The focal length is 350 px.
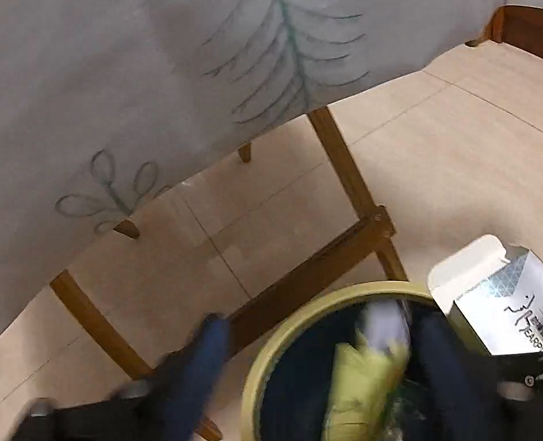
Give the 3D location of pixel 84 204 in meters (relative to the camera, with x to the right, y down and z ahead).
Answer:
(-0.071, -0.006, 0.120)

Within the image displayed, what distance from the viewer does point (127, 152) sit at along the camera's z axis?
11.7cm

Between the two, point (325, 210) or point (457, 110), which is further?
point (457, 110)

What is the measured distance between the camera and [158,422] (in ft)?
0.240

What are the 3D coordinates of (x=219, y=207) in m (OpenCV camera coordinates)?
(-0.118, -0.029, 0.797)

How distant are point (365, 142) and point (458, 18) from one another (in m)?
0.656

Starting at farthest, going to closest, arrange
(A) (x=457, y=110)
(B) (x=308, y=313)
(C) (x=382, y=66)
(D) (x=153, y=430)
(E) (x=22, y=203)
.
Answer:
1. (A) (x=457, y=110)
2. (B) (x=308, y=313)
3. (C) (x=382, y=66)
4. (E) (x=22, y=203)
5. (D) (x=153, y=430)

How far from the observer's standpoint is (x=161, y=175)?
13.3cm

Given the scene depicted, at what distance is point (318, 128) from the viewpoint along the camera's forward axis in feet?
1.453

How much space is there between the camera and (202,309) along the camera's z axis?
0.641 meters

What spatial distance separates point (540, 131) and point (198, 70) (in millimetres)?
905

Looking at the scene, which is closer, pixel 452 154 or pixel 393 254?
pixel 393 254

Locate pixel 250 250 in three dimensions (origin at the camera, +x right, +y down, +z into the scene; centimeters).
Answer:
(-4.2, 6.0, 69.7)

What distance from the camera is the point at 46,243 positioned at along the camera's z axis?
12.0 centimetres

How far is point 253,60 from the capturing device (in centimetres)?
11.9

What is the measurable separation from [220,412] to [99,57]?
544 millimetres

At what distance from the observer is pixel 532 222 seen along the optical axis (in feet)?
1.782

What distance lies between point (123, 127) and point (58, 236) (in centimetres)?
5.1

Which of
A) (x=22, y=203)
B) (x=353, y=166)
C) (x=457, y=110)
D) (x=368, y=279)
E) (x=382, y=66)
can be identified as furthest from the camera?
(x=457, y=110)

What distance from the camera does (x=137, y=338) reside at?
640mm

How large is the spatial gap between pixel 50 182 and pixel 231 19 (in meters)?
0.082

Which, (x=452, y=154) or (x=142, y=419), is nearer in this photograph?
(x=142, y=419)

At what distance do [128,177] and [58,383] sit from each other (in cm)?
75.7
